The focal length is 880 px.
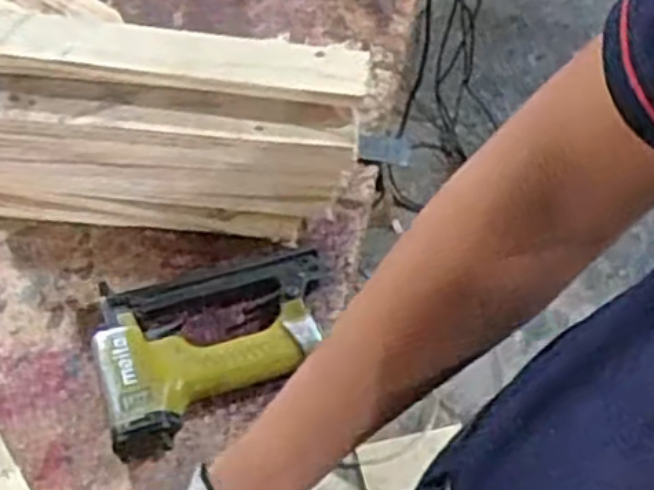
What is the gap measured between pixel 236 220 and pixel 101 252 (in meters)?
0.115

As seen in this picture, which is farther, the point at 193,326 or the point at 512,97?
the point at 512,97

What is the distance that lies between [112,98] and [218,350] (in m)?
0.202

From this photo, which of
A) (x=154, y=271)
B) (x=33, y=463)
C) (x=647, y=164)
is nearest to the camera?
(x=647, y=164)

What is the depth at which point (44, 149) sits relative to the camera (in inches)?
25.88

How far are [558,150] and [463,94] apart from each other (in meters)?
1.303

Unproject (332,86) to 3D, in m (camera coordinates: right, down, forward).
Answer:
(0.004, -0.114, 0.631)

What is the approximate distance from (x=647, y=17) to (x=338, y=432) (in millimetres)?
255

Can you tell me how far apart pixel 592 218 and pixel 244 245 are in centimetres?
34.5

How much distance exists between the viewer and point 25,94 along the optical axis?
0.640 metres

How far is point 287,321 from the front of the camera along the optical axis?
65.1 cm

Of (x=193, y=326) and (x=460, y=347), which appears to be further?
(x=193, y=326)

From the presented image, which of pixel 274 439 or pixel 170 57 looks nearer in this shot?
pixel 274 439

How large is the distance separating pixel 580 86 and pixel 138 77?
347 millimetres

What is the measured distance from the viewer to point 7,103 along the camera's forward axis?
636 millimetres

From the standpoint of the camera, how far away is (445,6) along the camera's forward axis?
1584mm

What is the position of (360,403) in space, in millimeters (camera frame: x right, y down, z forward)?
(17, 84, 465)

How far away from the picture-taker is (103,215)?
2.340ft

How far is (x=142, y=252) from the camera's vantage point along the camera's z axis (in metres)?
0.714

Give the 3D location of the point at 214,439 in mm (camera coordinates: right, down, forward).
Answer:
(-81, 140, 626)

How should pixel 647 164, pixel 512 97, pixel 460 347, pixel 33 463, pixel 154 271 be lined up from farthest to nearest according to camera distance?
pixel 512 97 → pixel 154 271 → pixel 33 463 → pixel 460 347 → pixel 647 164

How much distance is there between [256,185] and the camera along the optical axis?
67.5 cm

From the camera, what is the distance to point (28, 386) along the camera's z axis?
2.102 ft
